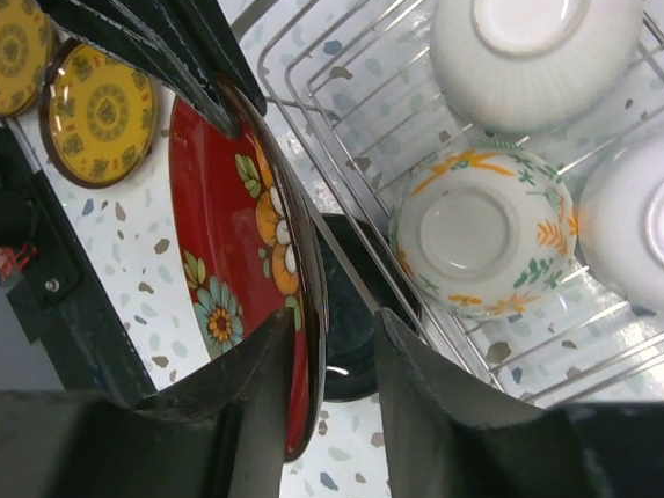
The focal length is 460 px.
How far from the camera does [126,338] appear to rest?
0.46 m

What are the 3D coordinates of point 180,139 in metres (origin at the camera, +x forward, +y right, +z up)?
(0.221, -0.073, 0.053)

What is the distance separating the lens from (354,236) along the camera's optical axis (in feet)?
1.16

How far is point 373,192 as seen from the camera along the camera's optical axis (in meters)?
0.36

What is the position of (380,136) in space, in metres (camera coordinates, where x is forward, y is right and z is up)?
(0.355, 0.038, 0.087)

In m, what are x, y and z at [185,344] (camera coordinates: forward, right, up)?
(0.437, -0.140, -0.092)

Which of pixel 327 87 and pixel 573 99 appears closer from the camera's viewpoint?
pixel 573 99

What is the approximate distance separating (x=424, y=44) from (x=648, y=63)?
146 mm

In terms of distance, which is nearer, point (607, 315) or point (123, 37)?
point (123, 37)

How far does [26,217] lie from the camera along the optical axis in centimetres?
47.6

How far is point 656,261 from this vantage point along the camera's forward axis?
227mm

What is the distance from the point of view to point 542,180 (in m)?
0.27

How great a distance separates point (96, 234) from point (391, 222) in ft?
1.07

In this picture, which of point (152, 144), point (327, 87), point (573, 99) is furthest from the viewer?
point (152, 144)

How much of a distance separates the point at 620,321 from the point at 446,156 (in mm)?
163

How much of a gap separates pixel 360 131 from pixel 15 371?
0.48 meters

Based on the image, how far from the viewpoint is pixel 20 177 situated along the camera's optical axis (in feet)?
1.63

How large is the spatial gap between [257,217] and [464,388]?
118mm

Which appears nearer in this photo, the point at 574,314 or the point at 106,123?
the point at 574,314

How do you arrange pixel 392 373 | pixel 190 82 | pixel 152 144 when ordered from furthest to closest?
1. pixel 152 144
2. pixel 190 82
3. pixel 392 373

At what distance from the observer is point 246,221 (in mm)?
193

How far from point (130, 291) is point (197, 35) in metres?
0.37

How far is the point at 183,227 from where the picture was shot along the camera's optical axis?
0.24 meters
